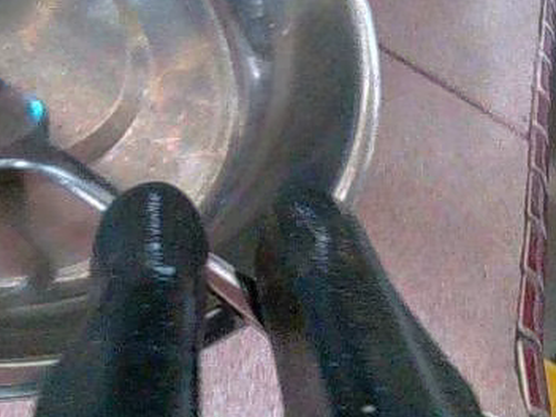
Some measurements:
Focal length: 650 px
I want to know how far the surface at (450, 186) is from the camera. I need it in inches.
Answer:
Somewhere near 8.0in.
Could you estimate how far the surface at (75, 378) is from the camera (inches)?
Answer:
It's about 2.4in away.
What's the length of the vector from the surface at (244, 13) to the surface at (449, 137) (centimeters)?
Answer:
Estimated: 7.6cm.
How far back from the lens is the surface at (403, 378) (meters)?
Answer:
The surface at (403, 378) sits about 0.065m away.
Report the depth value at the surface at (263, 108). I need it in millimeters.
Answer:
About 178mm.
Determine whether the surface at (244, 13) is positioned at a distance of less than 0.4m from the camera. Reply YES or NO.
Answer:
YES
